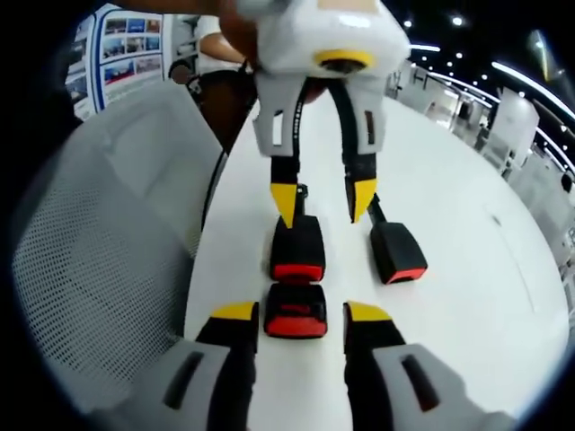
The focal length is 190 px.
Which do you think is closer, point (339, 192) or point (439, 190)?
point (339, 192)

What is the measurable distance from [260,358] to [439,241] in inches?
10.79

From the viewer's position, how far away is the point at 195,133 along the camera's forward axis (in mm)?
266

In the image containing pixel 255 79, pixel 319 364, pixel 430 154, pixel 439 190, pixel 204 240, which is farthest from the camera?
pixel 430 154

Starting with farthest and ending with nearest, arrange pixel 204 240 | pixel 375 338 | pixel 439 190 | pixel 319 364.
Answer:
pixel 439 190 → pixel 204 240 → pixel 319 364 → pixel 375 338

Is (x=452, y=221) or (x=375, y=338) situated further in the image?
(x=452, y=221)

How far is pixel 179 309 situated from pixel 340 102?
253mm

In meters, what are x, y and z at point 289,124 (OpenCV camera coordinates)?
(-0.003, -0.068, 0.123)

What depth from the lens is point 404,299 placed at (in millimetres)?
165

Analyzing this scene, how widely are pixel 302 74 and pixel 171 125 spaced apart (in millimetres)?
216

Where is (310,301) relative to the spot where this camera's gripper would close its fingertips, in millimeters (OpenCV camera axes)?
(9, 2, 15)

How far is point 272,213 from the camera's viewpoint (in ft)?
0.799

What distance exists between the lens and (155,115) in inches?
6.84

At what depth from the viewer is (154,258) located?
0.158 metres

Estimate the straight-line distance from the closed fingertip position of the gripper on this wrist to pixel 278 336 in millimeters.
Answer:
38

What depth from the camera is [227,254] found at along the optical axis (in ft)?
0.651

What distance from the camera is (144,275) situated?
5.45 inches

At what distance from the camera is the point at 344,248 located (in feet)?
0.690

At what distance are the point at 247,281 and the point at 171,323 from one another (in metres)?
0.100

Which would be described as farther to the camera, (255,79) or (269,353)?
(269,353)

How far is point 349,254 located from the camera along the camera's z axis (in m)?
0.204

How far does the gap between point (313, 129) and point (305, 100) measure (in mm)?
370

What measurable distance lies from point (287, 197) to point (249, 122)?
0.449 meters

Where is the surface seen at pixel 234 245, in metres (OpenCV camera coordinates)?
(-0.066, 0.029, 0.207)

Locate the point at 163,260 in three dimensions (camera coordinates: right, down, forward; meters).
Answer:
(-0.143, 0.045, 0.170)

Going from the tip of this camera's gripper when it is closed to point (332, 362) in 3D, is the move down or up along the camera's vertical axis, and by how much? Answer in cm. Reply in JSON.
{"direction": "down", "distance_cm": 6.0}

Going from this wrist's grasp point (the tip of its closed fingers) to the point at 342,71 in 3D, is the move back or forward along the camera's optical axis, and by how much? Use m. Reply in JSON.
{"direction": "back", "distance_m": 0.053}
